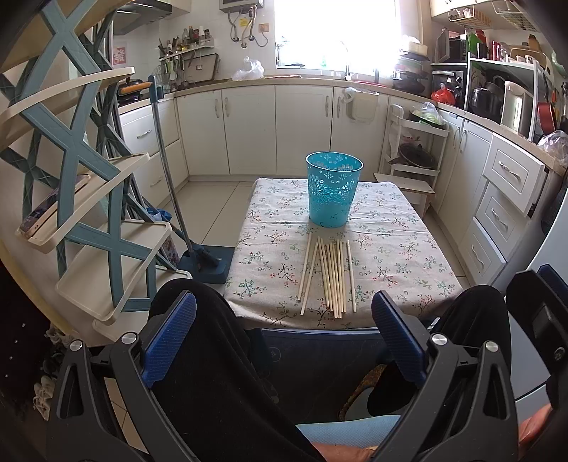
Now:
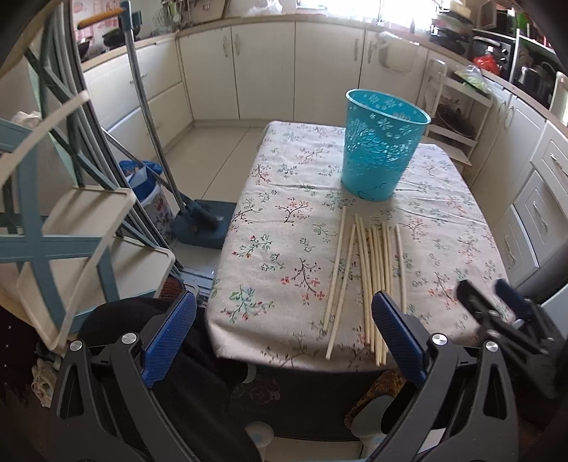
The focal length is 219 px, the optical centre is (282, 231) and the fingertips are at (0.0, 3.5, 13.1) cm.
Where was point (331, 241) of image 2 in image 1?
[301, 253]
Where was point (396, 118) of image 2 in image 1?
[335, 170]
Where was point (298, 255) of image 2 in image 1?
[280, 261]
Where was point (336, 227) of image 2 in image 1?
[304, 245]
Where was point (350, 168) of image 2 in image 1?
[312, 207]
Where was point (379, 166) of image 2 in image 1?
[330, 202]
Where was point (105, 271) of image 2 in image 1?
[151, 275]
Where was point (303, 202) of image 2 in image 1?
[283, 232]
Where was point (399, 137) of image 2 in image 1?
[339, 182]
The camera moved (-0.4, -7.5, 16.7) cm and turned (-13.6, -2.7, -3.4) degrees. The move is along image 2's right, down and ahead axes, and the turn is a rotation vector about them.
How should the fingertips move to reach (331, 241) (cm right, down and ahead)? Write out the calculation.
Same point in image 1: (301, 253)
Lens distortion: small
With the camera's turn undone = (301, 253) rotated by (13.6, 2.7, 3.4) degrees = (312, 202)
Shift in y = 202 - 241 = -39 px
Pixels from centre = 202 - 231 = -29 px
Depth = (focal length * move down - pixels from centre * move ahead) / shift = (219 * (-7.5) - (-29) * 16.7) / (-39) = (-1642.5 - (-484.3)) / (-39) = -1158.2 / (-39) = 29.7 cm
Right of the camera = (x - centre x) * depth / focal length = (331 - 282) * 29.7 / 219 = 6.6 cm
Down from the camera = (y - centre y) * depth / focal length = (241 - 231) * 29.7 / 219 = 1.4 cm
From the fingertips = (right, down, depth) - fingertips = (6.6, 1.4, 29.7) - (0.0, 3.5, 13.1) = (6.6, -2.1, 16.6) cm
Between the fingers? no
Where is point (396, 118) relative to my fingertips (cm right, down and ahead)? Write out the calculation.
Same point in image 1: (335, 170)
Lens distortion: too large to triangulate
Depth ≈ 22.0 cm
Right of the camera ≈ 14.2 cm
Down from the camera ≈ -14.0 cm
From the fingertips = (right, down, depth) - fingertips = (14.2, -14.0, 22.0) - (0.0, 3.5, 13.1) = (14.2, -17.5, 8.9) cm
Between the fingers? no
